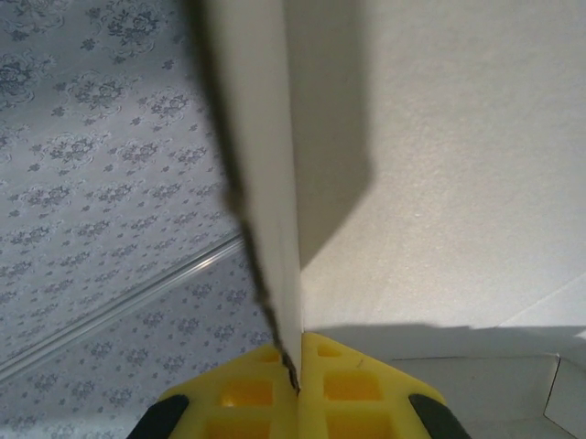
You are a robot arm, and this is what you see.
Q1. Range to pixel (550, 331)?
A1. 17.5 cm.

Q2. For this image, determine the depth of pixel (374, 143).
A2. 10.3 cm.

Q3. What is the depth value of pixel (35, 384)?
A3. 79.2 cm.

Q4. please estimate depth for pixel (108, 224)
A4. 59.4 cm.

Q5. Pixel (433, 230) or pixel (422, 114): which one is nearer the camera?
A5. Pixel (422, 114).

